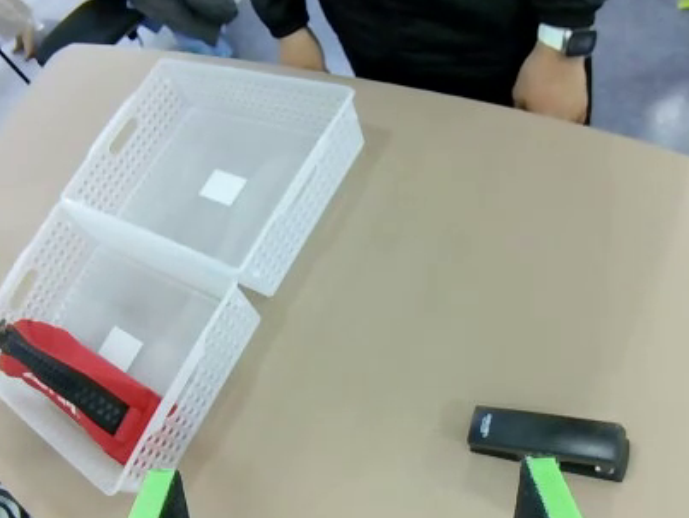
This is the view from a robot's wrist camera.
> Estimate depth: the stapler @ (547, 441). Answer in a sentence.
The camera is 0.394 meters from the stapler @ (547, 441).
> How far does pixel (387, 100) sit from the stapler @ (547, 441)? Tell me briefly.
approx 0.407 meters
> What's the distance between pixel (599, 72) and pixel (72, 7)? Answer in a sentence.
I get 2.719 meters.
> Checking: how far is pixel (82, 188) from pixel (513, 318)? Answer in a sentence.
That's roughly 0.494 meters.
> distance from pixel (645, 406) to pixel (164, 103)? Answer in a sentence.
That's roughly 0.626 meters.
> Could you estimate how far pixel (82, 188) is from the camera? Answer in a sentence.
It's roughly 0.675 meters from the lens.
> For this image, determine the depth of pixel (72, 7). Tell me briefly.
3.009 meters.
